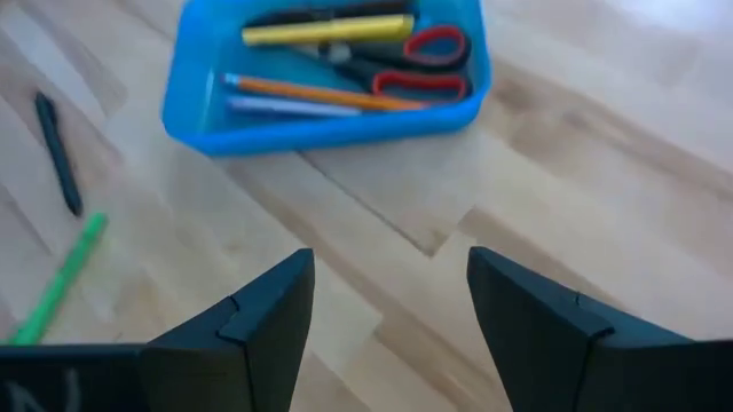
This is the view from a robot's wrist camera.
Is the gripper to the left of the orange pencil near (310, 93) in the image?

no

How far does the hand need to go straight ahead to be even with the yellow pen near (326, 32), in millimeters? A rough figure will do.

~214 mm

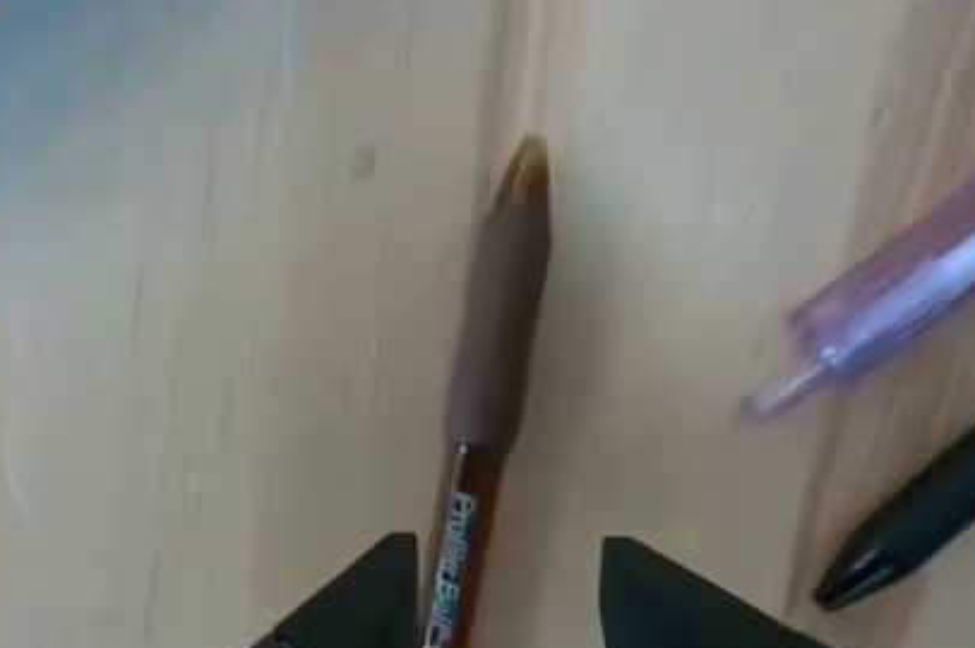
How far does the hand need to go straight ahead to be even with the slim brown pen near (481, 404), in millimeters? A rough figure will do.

~18 mm

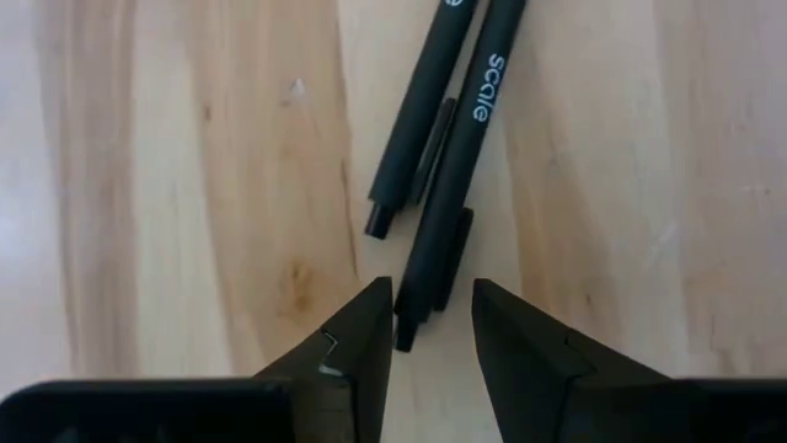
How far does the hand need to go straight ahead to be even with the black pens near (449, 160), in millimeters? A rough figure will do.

~12 mm

